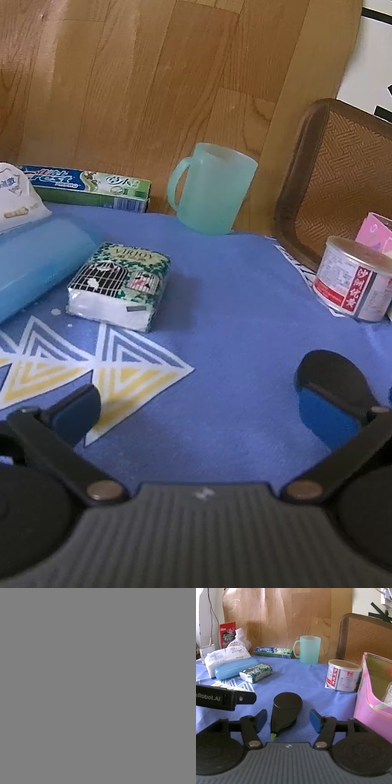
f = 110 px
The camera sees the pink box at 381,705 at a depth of 9.1 cm.
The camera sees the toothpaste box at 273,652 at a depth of 49.3 cm.
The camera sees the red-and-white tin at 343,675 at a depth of 22.4 cm.
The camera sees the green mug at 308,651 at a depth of 40.5 cm.
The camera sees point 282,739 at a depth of 13.3 cm.
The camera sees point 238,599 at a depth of 47.2 cm.
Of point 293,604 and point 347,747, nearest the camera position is point 347,747.
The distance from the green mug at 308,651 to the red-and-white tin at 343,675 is 21.6 cm.
